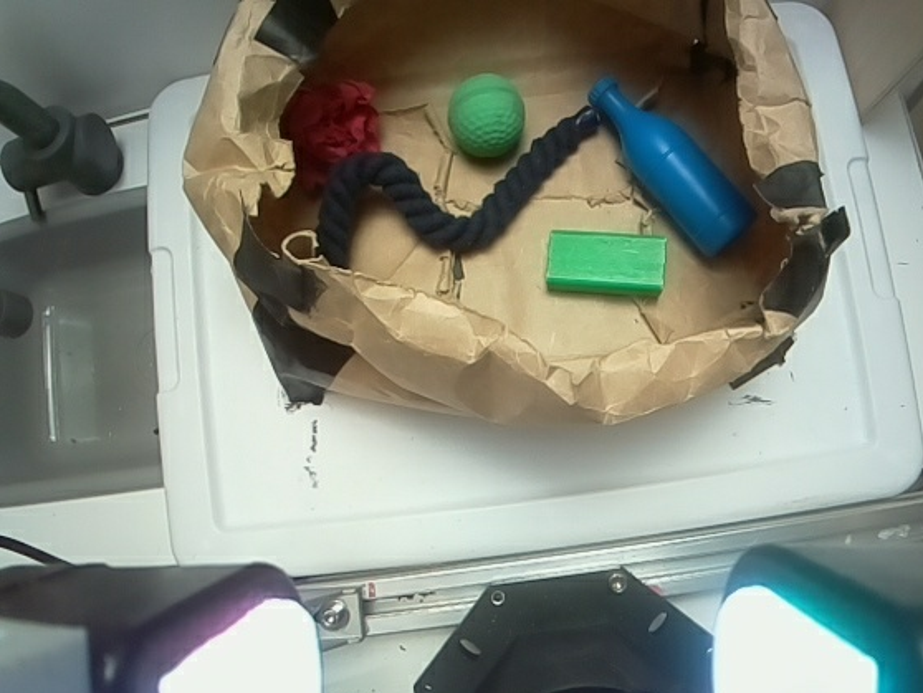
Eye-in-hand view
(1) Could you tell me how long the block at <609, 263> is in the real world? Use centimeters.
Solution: About 6.1 centimeters, I think.
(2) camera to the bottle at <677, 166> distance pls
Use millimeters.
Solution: I'd estimate 272 millimeters.
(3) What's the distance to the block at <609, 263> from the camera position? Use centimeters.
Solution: Close to 28.1 centimeters.
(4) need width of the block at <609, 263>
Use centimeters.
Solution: Around 3.2 centimeters across.
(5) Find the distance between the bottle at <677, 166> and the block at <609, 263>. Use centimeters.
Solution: My estimate is 5.9 centimeters.
